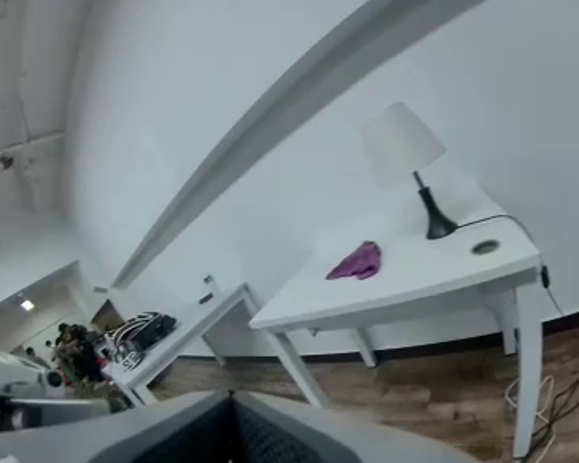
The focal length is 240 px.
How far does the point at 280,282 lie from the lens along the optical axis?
56.41 inches

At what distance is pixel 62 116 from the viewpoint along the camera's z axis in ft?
5.540

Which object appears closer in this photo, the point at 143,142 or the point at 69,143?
the point at 143,142

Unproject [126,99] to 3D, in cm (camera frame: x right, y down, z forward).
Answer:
(-100.8, -92.2, 128.6)

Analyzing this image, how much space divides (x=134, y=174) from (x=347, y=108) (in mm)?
1437

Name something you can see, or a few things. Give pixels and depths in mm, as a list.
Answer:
- cloth (357, 261): 731 mm
- lamp (408, 142): 584 mm

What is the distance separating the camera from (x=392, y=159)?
0.611 m

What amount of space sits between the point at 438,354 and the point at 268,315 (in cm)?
95.4

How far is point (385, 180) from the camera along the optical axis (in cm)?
64.1

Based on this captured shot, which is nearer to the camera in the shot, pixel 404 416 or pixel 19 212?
pixel 404 416

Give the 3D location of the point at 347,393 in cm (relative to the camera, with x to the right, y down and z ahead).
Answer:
(35.3, 85.7, 113.8)

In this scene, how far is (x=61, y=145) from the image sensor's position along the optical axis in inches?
75.77

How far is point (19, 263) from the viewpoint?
193.4 centimetres

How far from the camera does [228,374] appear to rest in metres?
1.870

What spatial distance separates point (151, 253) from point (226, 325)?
101.8 cm

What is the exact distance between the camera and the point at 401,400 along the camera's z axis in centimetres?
94.3

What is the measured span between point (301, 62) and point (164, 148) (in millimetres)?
898

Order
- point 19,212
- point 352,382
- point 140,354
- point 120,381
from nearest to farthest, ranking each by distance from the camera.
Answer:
point 120,381 < point 140,354 < point 352,382 < point 19,212
